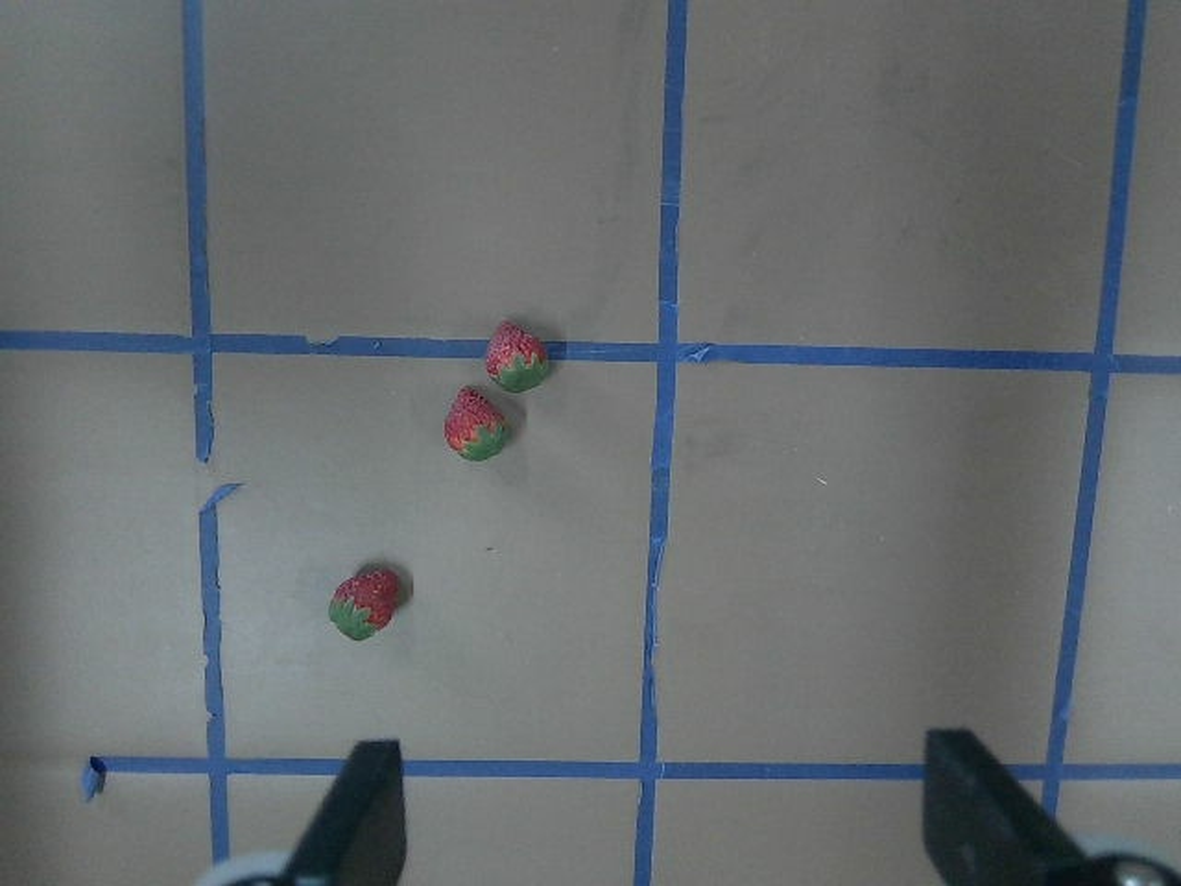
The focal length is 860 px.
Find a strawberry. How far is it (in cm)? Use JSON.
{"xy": [519, 360], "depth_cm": 42.2}
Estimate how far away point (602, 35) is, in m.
0.428
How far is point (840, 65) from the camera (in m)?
0.433
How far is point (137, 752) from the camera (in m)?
0.479
